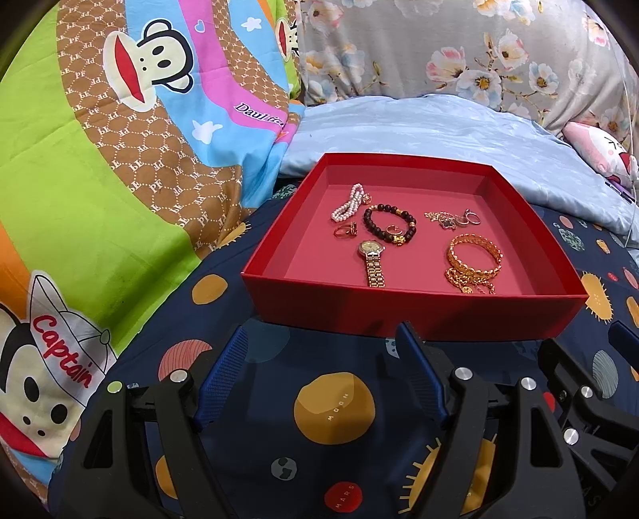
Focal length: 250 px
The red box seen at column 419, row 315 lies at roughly 13 centimeters from the camera.
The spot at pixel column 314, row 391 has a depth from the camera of 13 centimeters.
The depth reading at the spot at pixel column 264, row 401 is 13 centimeters.
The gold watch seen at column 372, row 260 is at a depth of 20 centimeters.
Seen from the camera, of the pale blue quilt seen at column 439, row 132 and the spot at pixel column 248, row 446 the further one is the pale blue quilt seen at column 439, row 132.
